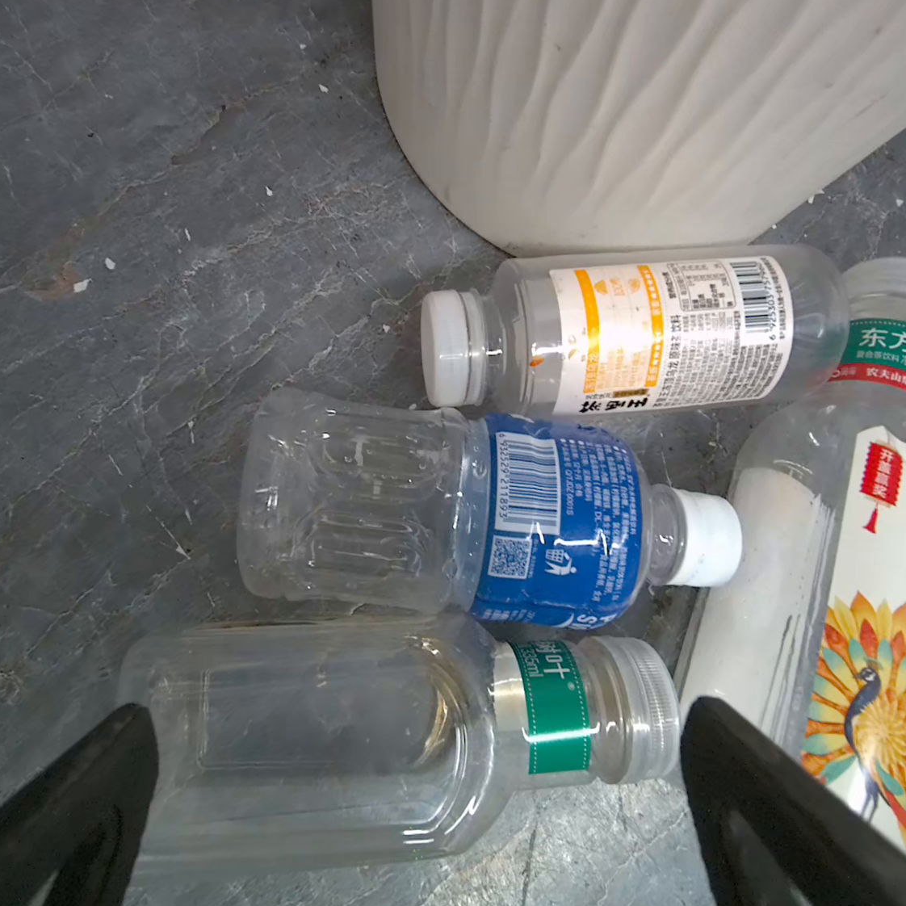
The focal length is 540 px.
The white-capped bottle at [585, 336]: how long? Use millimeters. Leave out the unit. 150
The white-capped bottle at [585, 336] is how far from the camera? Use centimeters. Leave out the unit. 17.8
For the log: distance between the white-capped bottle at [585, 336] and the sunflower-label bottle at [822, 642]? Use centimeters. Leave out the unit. 10.8
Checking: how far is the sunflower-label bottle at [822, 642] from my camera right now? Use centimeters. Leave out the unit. 15.5
